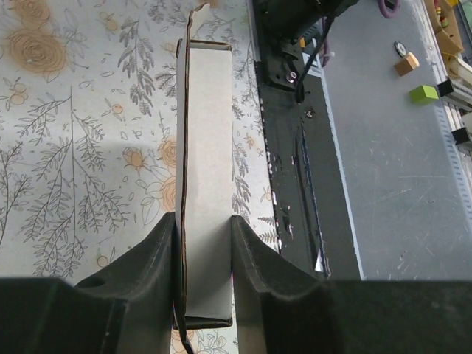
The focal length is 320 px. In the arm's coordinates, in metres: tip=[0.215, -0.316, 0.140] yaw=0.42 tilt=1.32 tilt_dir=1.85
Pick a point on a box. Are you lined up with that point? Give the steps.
Box: at (206, 147)
Spot straight below the gripper: (206, 220)
Error right in the image ≈ -0.008 m
Error up in the image ≈ 0.028 m
Image right, in the arm's axes = (cos(yaw), sin(yaw)) = (cos(0.42), sin(0.42)) = (0.913, 0.408)
Image up, in the arm's axes = (-sin(yaw), cos(yaw)) = (-0.408, 0.913)
Move = error right * image right + error up * image up = -0.008 * (0.913, 0.408) + 0.028 * (-0.408, 0.913) = (-0.019, 0.022) m
Goal = tip + move = (0.215, -0.316) + (-0.019, 0.022) = (0.196, -0.294) m
Distance to move = sqrt((-0.019)^2 + 0.022^2) = 0.029 m
Lined up (within 0.02 m)? 0.029 >= 0.02, so no
